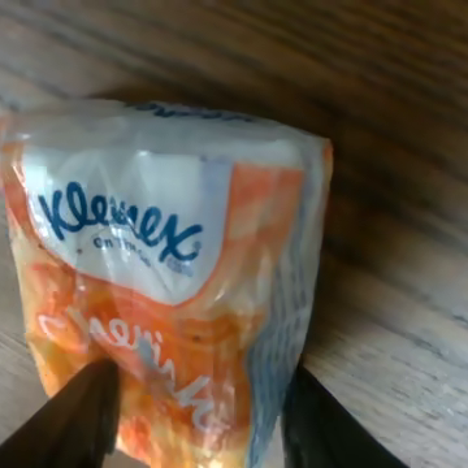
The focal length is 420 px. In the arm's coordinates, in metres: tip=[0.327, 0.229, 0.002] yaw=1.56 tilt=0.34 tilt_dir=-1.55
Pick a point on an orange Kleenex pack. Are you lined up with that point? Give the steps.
Orange Kleenex pack: at (168, 194)
Spot straight below the gripper: (187, 387)
Offset right in the image ≈ 0.001 m
Offset up in the image ≈ 0.051 m
Image right, in the arm's axes = (cos(yaw), sin(yaw)) = (cos(1.56), sin(1.56)) = (0.011, 1.000)
Image up, in the arm's axes = (-sin(yaw), cos(yaw)) = (-1.000, 0.011)
Move = offset right × image right + offset up × image up = 0.001 × (0.011, 1.000) + 0.051 × (-1.000, 0.011) = (-0.051, 0.002) m
Goal = tip + move = (0.327, 0.229) + (-0.051, 0.002) = (0.276, 0.231) m
Length of the move = √((-0.051)² + 0.002²) = 0.051 m
Lined up (within 0.02 m)? 0.051 ≥ 0.02, so no
